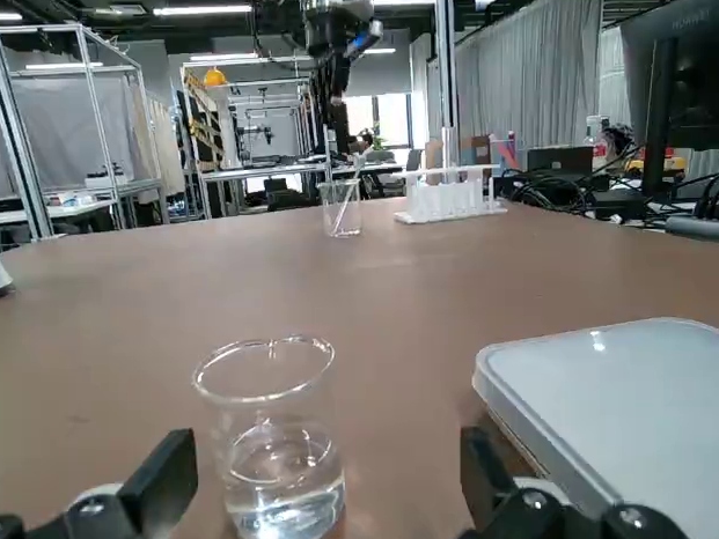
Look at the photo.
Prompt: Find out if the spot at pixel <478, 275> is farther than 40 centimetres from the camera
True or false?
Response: True.

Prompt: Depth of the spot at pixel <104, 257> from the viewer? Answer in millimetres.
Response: Maybe 854 millimetres.

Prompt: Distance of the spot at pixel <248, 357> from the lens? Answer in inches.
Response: About 8.0 inches from the camera.

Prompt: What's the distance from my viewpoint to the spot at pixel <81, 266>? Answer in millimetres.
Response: Roughly 784 millimetres.

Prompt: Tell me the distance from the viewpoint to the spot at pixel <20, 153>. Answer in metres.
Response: The spot at pixel <20, 153> sits about 1.140 metres away.

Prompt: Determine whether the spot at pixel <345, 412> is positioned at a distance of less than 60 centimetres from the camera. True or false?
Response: True.

